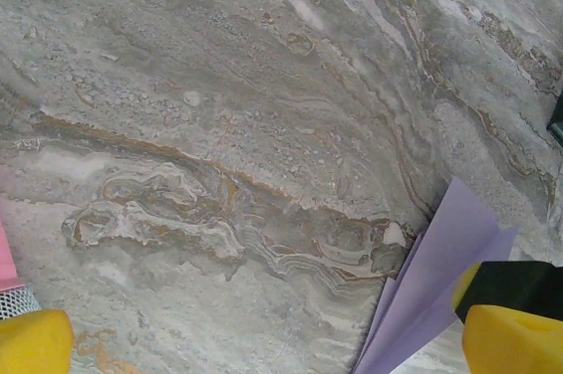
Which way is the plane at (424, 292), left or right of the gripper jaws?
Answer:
right
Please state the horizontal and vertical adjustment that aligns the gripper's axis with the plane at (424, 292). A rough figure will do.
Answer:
right by 12 centimeters, down by 13 centimeters
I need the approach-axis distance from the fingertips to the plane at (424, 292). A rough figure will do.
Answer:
approx. 17 centimeters
